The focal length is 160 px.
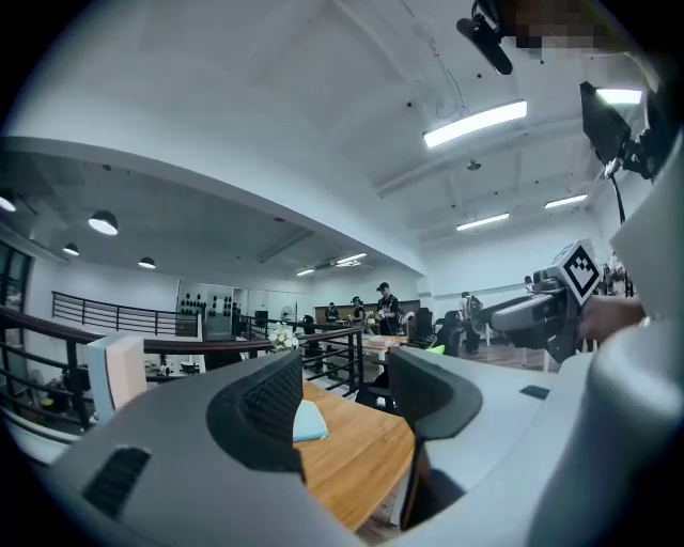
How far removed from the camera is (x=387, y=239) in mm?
2891

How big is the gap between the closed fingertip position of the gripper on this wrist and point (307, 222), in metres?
1.675

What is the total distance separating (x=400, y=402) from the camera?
73 mm

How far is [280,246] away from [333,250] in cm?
177.1

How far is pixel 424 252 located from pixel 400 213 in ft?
5.825

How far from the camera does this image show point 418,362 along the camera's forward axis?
69mm

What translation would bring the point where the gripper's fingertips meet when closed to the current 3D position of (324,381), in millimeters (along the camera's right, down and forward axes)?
(-283, 1563, 1984)

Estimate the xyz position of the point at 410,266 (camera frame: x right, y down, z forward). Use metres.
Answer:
(1.575, -0.127, 3.588)

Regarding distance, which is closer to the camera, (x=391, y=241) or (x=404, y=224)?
(x=391, y=241)

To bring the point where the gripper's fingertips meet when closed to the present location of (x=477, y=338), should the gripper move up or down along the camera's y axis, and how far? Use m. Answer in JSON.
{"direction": "down", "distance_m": 1.387}

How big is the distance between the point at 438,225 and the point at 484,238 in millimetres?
1496

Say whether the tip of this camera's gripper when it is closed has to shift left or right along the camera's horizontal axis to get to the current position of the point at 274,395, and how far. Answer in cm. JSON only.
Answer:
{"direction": "left", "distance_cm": 3.8}

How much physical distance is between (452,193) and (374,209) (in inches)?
74.79

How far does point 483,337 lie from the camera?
3.289 m

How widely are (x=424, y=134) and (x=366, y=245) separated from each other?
1544mm

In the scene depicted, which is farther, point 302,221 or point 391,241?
point 391,241

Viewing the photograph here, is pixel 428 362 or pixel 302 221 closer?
pixel 428 362

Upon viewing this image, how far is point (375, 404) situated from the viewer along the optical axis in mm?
976

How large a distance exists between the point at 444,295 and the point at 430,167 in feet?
11.639

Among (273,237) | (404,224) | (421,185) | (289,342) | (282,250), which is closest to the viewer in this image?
(289,342)

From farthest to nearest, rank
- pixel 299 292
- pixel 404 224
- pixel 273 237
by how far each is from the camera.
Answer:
pixel 299 292 > pixel 273 237 > pixel 404 224

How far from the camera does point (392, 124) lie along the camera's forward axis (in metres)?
1.729

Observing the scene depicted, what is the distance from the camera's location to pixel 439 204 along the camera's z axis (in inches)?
129.22

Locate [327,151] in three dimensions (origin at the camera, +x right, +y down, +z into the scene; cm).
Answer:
(-22.8, -177.7, 204.3)

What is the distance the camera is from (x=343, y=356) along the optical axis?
2002 mm

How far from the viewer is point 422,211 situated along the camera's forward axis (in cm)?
354.6

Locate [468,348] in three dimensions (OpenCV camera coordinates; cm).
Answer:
(279.2, 171.5, 286.4)
